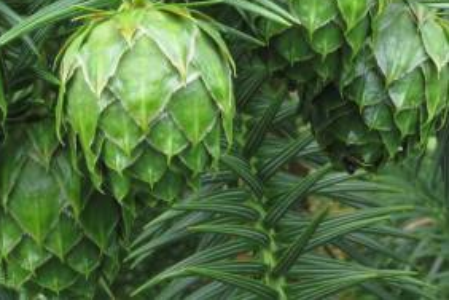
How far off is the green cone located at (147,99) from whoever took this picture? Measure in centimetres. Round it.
32 centimetres
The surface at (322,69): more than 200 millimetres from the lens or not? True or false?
True
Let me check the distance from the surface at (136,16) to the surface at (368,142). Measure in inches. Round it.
3 inches
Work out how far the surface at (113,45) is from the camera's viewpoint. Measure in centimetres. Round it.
33 centimetres
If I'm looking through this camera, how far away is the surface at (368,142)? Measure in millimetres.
387 millimetres
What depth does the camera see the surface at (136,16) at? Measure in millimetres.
334 millimetres
